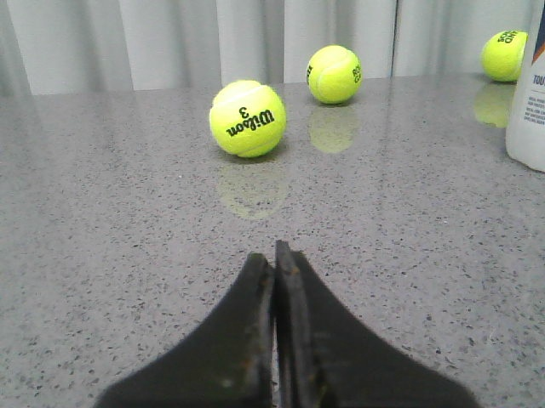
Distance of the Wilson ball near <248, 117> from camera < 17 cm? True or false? false
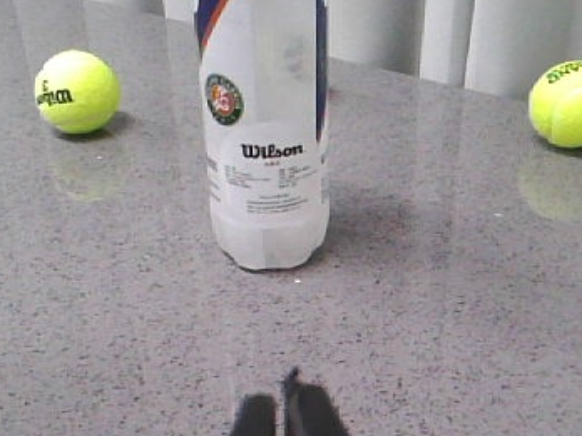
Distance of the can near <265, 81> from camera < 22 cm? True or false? false
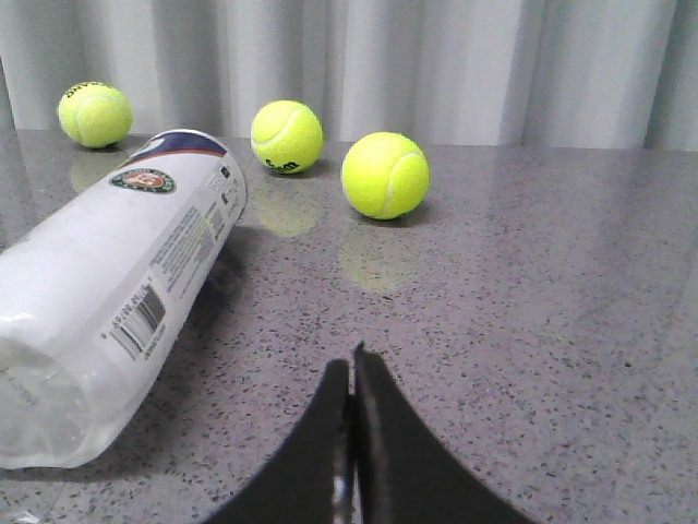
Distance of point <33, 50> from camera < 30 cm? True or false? false
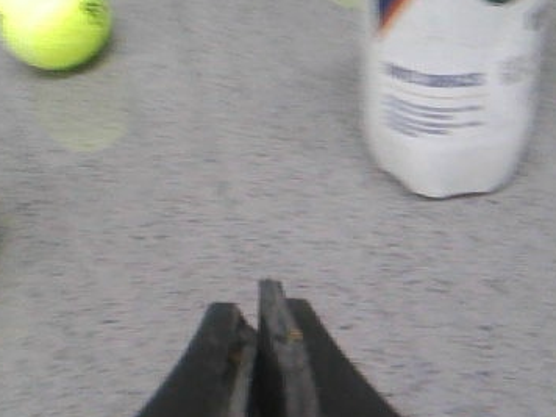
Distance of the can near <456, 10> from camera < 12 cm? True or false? false
